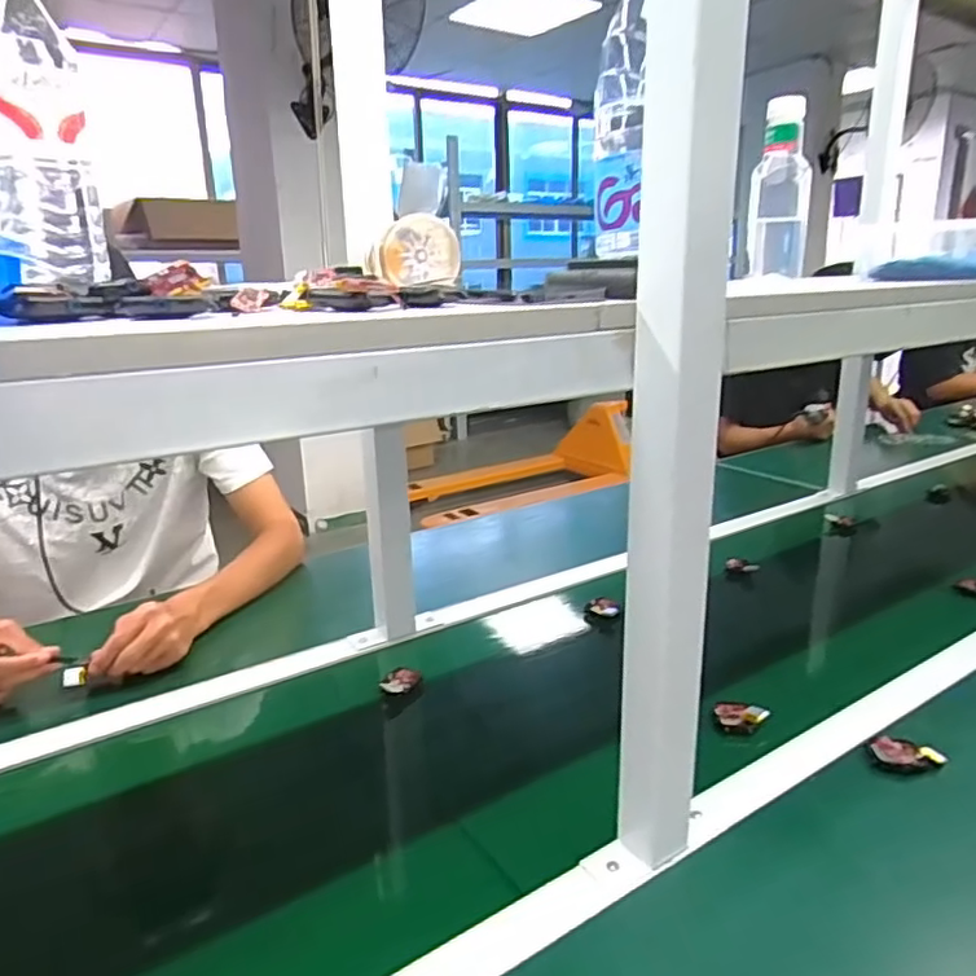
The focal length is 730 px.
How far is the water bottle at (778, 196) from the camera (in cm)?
86.2
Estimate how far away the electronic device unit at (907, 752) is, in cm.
66.5
